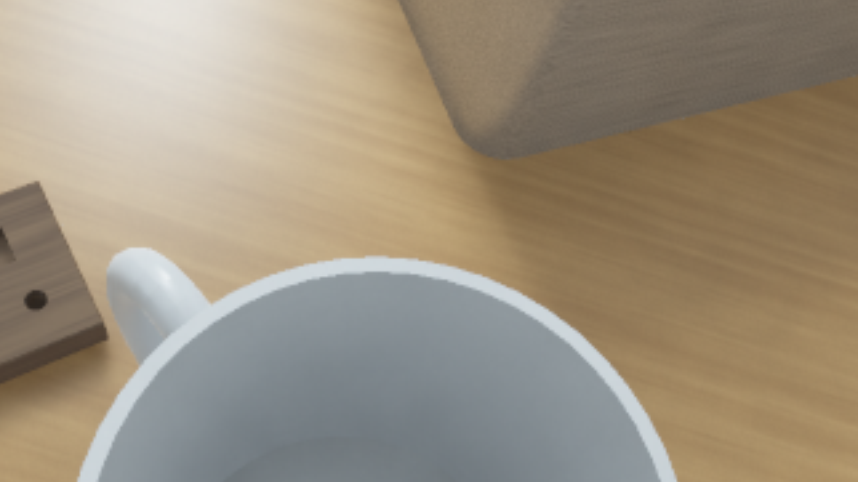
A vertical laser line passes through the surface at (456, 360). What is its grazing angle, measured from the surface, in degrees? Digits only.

3

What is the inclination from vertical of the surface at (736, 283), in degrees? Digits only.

90

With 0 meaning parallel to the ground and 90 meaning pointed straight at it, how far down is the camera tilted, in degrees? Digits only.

61

